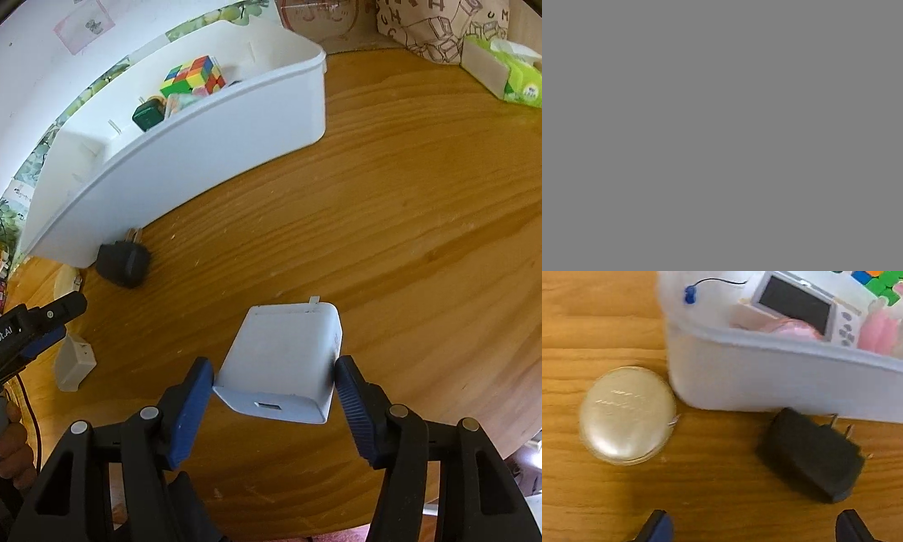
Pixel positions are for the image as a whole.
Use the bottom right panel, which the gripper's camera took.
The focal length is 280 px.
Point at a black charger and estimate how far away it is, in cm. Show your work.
Location: (810, 453)
Endpoints: (792, 484), (831, 426)
Apparent span = √((831 - 792)² + (484 - 426)²) = 70 px
Physical span ≈ 4.1 cm
Depth = focal length × physical span / apparent span = 280 × 4.1 / 70 = 16.4 cm
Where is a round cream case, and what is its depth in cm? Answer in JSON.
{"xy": [627, 413], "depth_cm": 13.3}
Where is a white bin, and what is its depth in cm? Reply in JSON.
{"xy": [796, 374], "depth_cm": 11.3}
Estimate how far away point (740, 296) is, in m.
0.160
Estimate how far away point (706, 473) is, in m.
0.155
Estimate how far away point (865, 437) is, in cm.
19.4
